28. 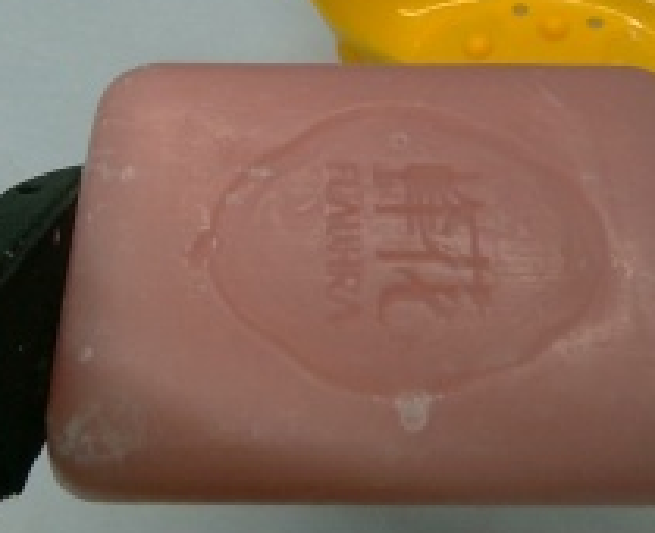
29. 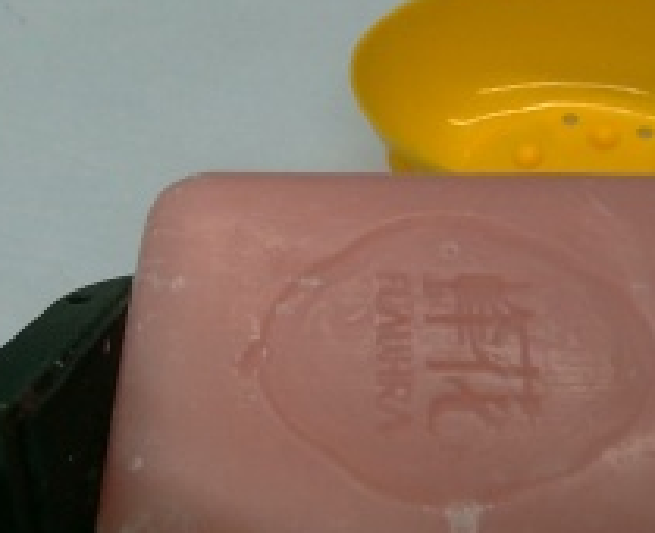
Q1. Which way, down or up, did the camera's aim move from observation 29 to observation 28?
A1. down

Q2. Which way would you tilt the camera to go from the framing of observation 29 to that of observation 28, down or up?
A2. down

